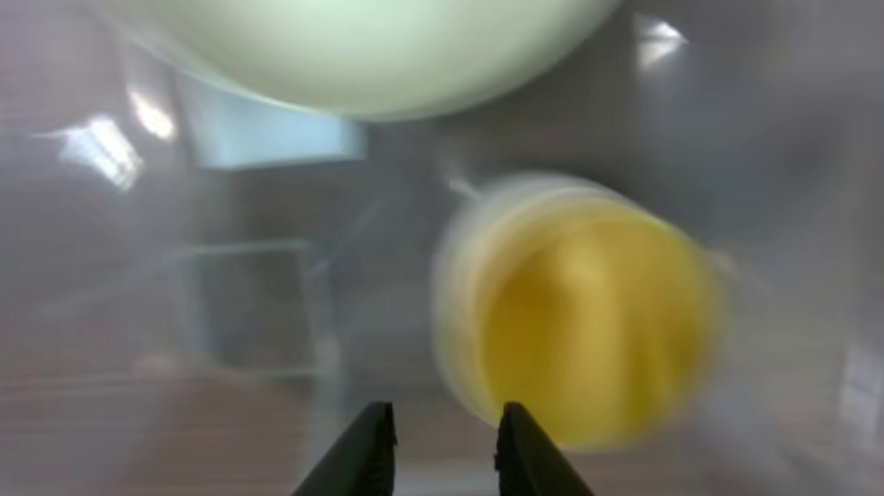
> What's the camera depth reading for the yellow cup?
15.4 cm.
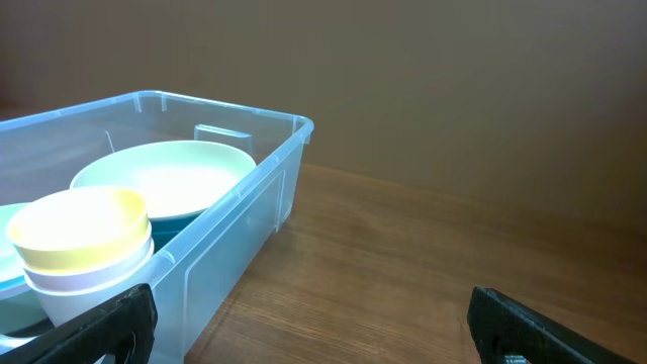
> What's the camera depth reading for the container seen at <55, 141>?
36.0 cm.
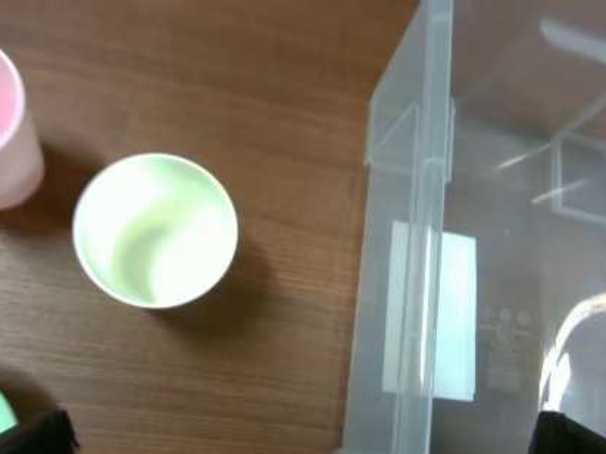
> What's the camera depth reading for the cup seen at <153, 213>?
29.7 cm.
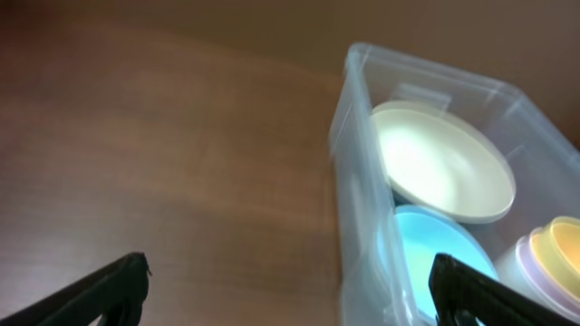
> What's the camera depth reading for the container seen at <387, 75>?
42.9 cm.
